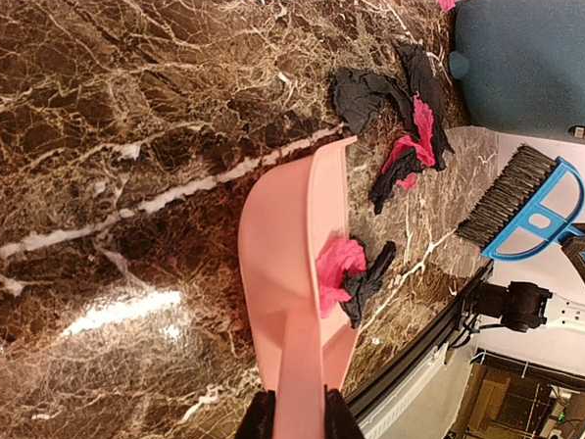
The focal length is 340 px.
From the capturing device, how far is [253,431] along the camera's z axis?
0.220ft

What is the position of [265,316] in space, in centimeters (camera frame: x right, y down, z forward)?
(-1.1, 3.9, 13.2)

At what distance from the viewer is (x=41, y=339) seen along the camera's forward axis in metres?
0.102

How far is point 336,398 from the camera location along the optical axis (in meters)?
0.082

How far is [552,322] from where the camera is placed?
1.456 ft

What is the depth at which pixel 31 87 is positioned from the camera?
0.293 ft

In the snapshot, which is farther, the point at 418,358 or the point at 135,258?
the point at 418,358

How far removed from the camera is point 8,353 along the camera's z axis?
9.1 cm

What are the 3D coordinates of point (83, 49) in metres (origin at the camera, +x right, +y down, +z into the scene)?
(-0.080, -0.066, 0.100)

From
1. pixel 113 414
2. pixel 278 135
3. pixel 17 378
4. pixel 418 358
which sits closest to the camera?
pixel 17 378

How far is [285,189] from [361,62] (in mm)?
154

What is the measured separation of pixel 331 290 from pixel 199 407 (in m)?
0.103

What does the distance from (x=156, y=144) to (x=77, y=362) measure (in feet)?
0.324

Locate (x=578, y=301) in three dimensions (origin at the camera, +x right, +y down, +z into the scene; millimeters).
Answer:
(685, 191, 584)

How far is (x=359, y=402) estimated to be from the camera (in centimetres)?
29.8

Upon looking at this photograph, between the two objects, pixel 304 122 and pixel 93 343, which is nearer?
pixel 93 343

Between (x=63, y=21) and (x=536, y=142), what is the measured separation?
831 mm

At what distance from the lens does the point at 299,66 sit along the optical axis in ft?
0.599

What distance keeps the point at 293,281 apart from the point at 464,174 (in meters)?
0.411

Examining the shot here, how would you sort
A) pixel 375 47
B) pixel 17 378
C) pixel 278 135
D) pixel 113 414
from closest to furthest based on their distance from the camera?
pixel 17 378 → pixel 113 414 → pixel 278 135 → pixel 375 47

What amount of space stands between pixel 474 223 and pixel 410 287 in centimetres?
12.3

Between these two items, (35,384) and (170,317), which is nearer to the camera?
(35,384)

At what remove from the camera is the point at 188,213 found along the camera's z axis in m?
0.147
